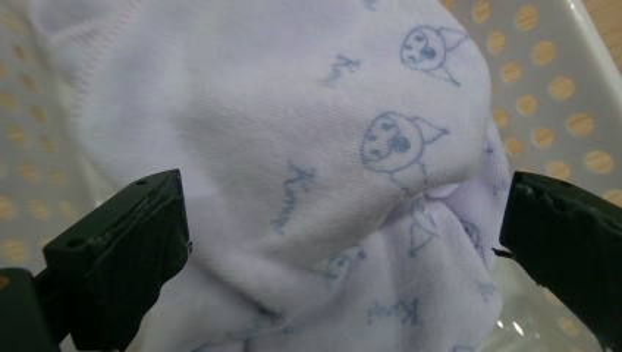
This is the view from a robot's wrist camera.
1. How far is the pale lilac printed knit cloth at (307, 147) from me, looking through this camera? Round it.
about 4 in
2. If you measured straight from the spot at (605, 176) to the pale lilac printed knit cloth at (307, 147) with a ruler, what would you get? Round it.
about 4 in
3. Measure how far the spot at (407, 324) and the spot at (344, 233) are from each other. Round it.
about 2 in
